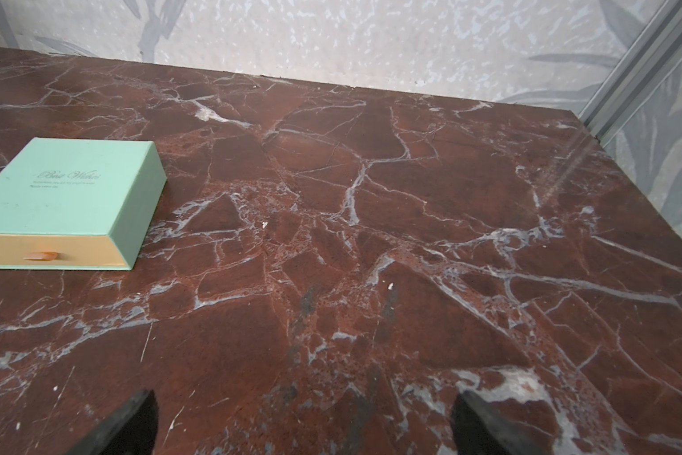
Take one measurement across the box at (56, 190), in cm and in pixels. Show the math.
Physical span ≈ 9.6 cm
Edges: (56, 268), (57, 139)
Span in the image = √((57 − 56)² + (268 − 139)²) = 129 px
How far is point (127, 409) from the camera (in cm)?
8.4
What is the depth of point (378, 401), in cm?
16.2
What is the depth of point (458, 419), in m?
0.092
